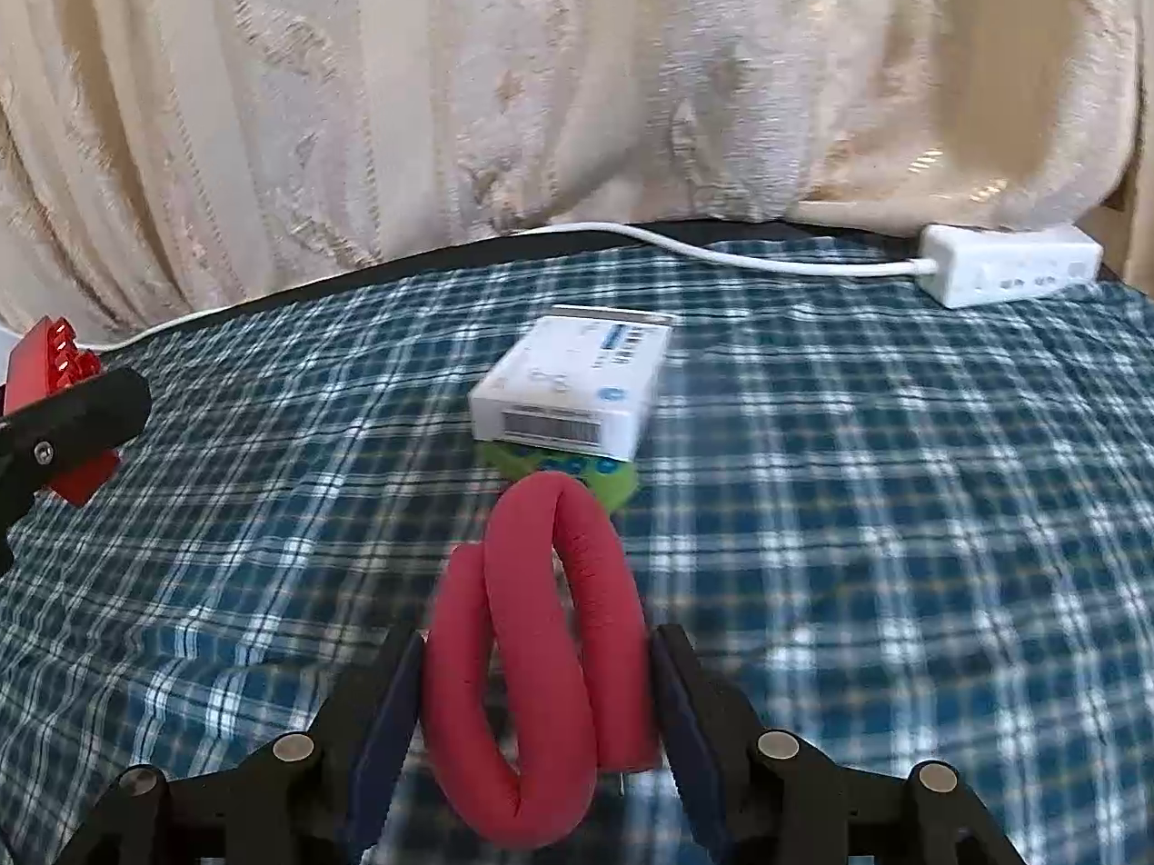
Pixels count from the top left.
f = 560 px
Q: How broad is the looped pink foam curler in inches? Just the number.
A: 1.8
Q: The white carton and the looped pink foam curler: which one is nearer to the camera?
A: looped pink foam curler
